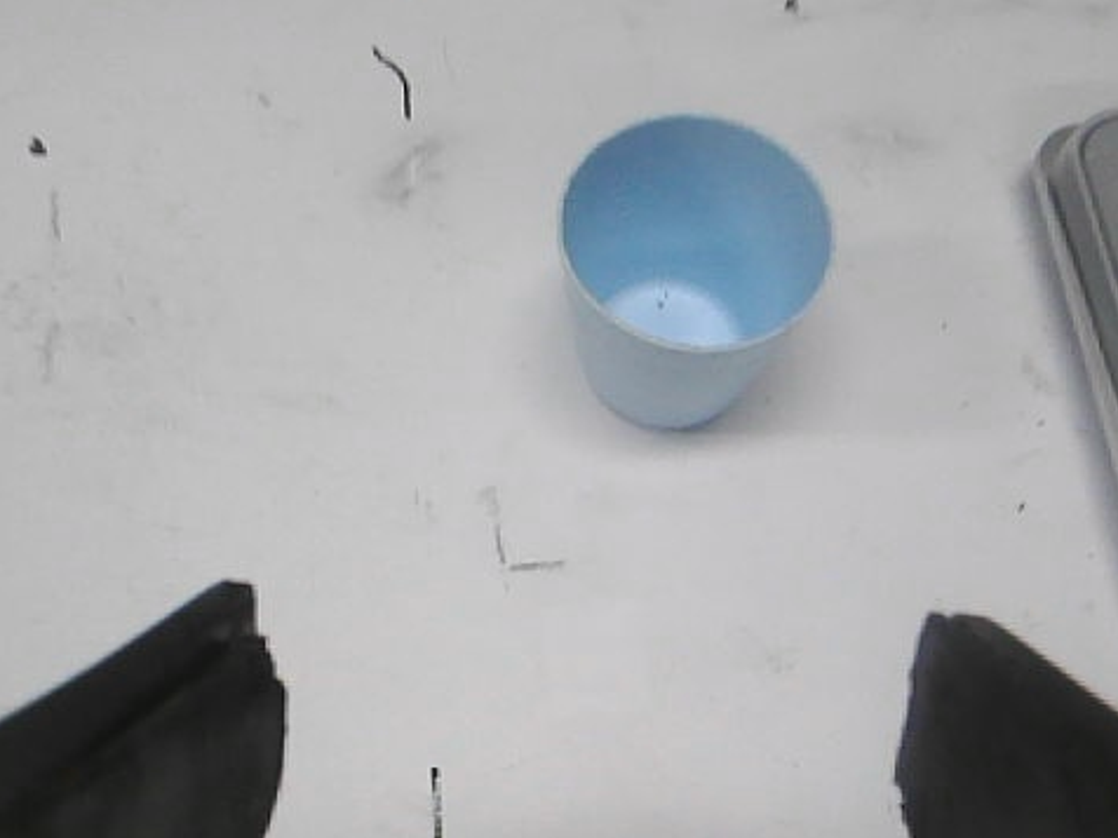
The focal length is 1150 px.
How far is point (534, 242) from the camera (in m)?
0.403
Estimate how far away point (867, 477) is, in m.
0.376
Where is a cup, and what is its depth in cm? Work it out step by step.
Location: (696, 226)
Opposite edges: (587, 382), (765, 137)
Size in the image = √((765 − 587)² + (382 − 137)²) = 303 px
Real size ≈ 9.3 cm
Distance from the camera = focal length × real size / size in the image = 1150 × 9.3 / 303 = 35.3 cm
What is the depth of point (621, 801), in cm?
33.1
